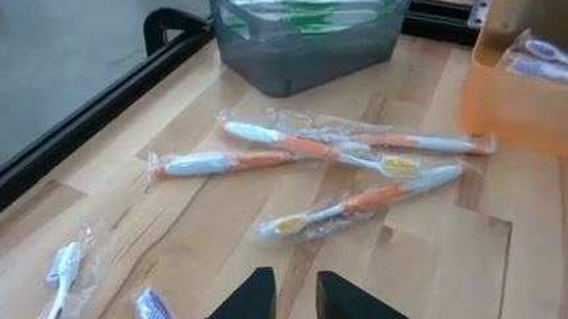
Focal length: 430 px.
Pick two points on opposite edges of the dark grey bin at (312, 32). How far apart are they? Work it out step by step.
Actual span: about 19.9 cm
Edges: (216, 34), (399, 34)
Span in pixels = 399 - 216 = 183 px
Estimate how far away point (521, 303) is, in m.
0.269
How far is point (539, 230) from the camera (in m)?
0.311
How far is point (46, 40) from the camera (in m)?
2.441
